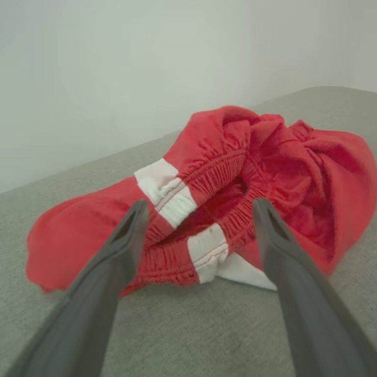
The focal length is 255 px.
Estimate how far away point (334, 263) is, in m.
0.163
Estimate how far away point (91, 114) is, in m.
0.468
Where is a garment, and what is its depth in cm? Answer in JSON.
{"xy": [307, 173], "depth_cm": 18.8}
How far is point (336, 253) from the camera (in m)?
0.164
